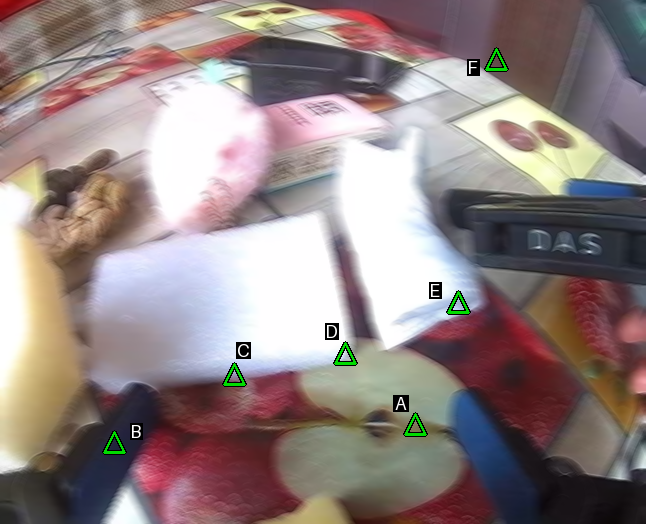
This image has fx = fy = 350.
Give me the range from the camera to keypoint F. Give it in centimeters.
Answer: 37.8
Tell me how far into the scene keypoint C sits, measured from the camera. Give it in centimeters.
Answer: 10.1
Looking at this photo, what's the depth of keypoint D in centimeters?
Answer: 10.7
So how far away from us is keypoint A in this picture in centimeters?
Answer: 10.4
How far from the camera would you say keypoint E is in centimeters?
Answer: 10.7
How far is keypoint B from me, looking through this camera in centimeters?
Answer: 6.9
